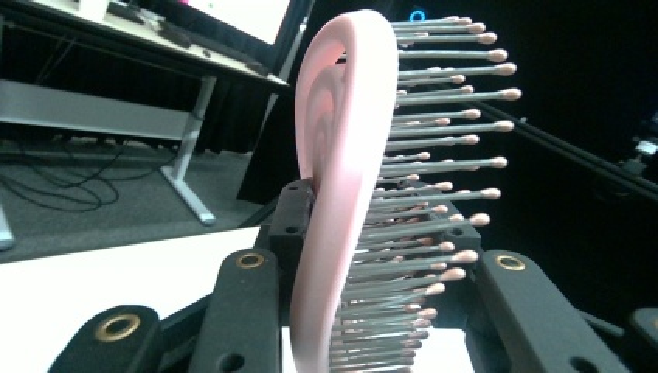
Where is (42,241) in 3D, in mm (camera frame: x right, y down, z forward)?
(-963, 184, 1123)

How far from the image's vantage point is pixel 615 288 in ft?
3.373

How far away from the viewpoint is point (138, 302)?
318mm

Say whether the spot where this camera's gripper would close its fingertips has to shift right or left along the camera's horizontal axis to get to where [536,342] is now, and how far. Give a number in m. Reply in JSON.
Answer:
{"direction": "right", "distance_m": 0.022}

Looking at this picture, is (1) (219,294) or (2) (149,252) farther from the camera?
(2) (149,252)

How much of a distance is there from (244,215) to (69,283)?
1.522 meters

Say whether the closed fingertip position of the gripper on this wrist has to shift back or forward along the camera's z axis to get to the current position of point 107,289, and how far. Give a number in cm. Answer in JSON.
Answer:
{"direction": "forward", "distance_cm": 20.4}

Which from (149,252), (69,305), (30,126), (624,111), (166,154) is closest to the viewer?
(69,305)

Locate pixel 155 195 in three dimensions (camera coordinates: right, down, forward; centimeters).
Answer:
(-83.2, 4.0, 161.2)

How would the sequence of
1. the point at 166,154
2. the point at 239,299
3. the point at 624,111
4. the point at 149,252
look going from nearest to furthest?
1. the point at 239,299
2. the point at 149,252
3. the point at 624,111
4. the point at 166,154

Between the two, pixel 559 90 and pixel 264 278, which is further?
pixel 559 90

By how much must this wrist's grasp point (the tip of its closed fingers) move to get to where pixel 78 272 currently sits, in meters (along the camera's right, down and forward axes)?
(-0.250, 0.075, 0.207)

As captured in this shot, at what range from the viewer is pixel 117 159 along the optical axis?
172.4 cm

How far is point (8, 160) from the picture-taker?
1366 mm

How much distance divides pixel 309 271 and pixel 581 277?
1.330 m

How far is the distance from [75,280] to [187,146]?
1493mm

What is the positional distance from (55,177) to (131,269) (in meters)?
1.418

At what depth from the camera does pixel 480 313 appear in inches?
2.90

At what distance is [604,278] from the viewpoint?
1.042 metres

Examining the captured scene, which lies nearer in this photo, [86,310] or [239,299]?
[239,299]

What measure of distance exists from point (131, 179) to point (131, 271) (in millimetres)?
1500

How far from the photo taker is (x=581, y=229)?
3.504 ft

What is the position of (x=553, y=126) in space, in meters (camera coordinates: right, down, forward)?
(0.730, -0.196, 1.089)

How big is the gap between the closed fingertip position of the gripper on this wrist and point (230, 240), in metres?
0.383

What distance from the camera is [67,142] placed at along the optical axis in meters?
1.655

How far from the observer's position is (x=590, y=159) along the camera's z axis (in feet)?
3.341

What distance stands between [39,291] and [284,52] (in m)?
1.742
